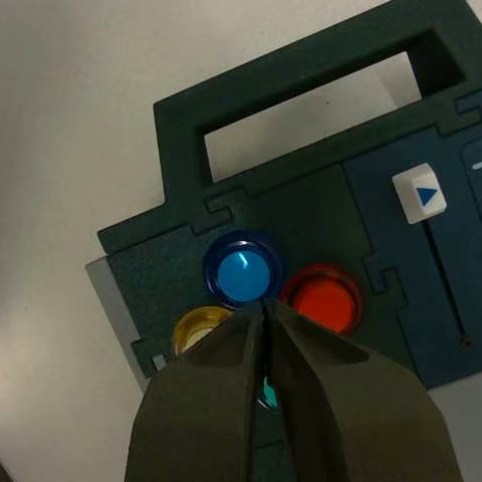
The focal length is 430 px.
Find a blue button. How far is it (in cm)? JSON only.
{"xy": [243, 280], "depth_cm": 16.3}
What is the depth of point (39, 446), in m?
0.286
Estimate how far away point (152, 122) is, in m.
0.252
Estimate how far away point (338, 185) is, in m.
0.163
